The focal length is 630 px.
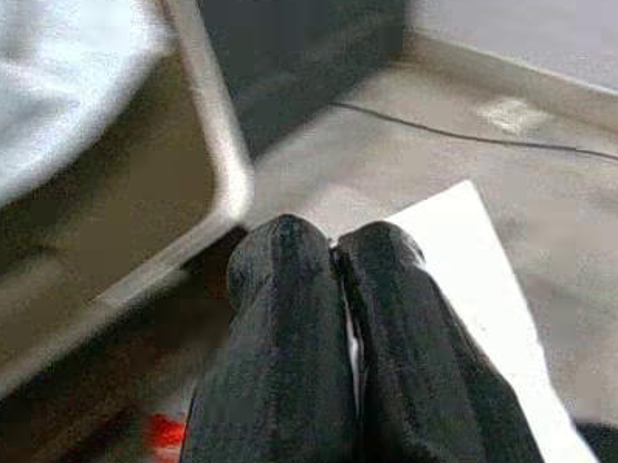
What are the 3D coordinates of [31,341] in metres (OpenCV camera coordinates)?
(-0.148, 0.059, 0.328)

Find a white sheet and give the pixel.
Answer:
(511, 366)

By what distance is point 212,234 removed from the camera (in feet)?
1.302

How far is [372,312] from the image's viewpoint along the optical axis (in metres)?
0.074

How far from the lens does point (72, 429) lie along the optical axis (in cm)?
39.7

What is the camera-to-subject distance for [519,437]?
63 millimetres

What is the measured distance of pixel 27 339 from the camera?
324 millimetres

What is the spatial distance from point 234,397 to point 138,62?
251 millimetres

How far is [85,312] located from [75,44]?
0.152 m

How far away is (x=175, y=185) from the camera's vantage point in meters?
0.354

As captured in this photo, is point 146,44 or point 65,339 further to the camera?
point 65,339

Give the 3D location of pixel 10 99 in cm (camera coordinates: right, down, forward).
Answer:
(-12.2, -5.3, 24.8)

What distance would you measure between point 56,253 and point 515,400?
0.950 ft

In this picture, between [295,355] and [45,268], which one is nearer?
[295,355]

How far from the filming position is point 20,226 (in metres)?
0.294

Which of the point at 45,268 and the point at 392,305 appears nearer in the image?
the point at 392,305

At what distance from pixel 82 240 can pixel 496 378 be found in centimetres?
28.9

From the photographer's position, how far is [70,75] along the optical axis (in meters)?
0.263
